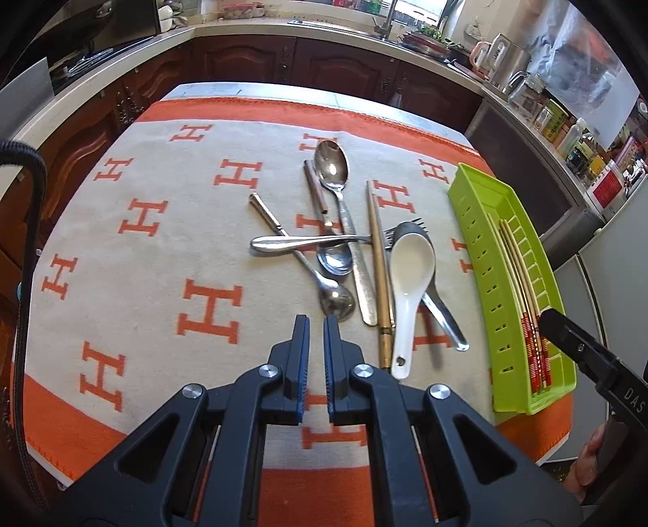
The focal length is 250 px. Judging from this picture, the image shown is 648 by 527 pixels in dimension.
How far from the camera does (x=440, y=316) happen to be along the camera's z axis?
0.177 meters

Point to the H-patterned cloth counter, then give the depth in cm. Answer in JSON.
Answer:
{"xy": [162, 263], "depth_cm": 17.4}

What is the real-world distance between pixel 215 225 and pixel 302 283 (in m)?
0.092

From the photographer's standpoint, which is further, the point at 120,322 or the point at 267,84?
the point at 267,84

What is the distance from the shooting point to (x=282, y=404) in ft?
0.217

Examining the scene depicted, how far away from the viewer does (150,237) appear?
18.3 cm

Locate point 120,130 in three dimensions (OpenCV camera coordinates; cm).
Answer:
(-42.8, -26.7, 36.1)

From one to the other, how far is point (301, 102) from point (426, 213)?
286 millimetres

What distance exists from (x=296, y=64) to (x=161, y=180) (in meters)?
0.710

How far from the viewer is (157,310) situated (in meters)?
0.154

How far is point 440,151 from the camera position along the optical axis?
0.374 m

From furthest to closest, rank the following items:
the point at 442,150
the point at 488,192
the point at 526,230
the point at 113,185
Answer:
1. the point at 442,150
2. the point at 488,192
3. the point at 526,230
4. the point at 113,185

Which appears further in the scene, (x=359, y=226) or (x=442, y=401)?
(x=359, y=226)

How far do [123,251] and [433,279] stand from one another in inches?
10.79

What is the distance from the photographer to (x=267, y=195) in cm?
23.4

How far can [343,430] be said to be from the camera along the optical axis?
0.442ft

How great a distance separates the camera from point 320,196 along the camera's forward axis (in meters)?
0.236

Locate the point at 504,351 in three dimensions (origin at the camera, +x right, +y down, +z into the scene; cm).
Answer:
(16.5, 8.6, 16.3)
